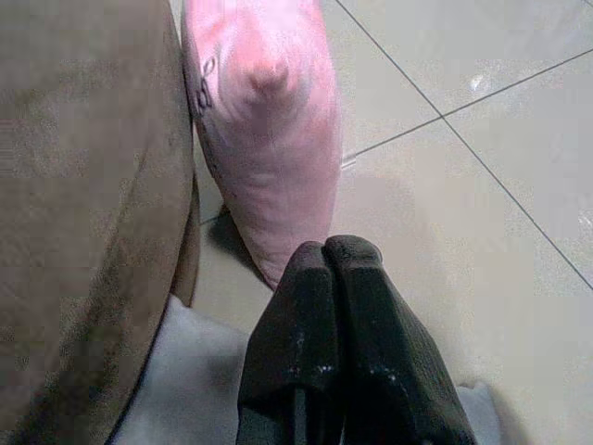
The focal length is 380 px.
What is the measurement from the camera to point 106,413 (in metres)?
0.250

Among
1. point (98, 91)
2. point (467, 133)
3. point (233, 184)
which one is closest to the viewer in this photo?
point (98, 91)

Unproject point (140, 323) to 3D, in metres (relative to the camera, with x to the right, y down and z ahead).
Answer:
(-0.115, 0.073, 0.278)

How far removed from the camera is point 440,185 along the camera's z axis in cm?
62.4

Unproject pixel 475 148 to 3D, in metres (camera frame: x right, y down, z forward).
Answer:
(0.315, -0.132, 0.665)

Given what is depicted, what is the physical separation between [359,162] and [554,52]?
0.546 m

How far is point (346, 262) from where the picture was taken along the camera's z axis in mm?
78

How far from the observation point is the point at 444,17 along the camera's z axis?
2.681ft

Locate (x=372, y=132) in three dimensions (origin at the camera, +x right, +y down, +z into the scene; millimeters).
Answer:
(133, -160, 663)

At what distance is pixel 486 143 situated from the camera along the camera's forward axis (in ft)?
2.207

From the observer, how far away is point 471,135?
26.68 inches

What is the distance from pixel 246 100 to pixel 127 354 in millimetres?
192

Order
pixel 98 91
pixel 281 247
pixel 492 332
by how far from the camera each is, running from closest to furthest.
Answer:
pixel 98 91 → pixel 281 247 → pixel 492 332

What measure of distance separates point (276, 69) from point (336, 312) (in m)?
0.179

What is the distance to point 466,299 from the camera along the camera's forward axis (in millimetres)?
543

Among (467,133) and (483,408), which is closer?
(483,408)

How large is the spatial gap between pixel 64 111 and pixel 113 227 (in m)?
0.066

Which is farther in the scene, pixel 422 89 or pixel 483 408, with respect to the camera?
pixel 422 89

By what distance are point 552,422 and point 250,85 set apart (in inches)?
21.87

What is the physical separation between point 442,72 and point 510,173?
24.7 cm

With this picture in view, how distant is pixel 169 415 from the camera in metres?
0.286

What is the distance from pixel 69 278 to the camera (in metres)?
0.187

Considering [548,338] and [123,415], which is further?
[548,338]
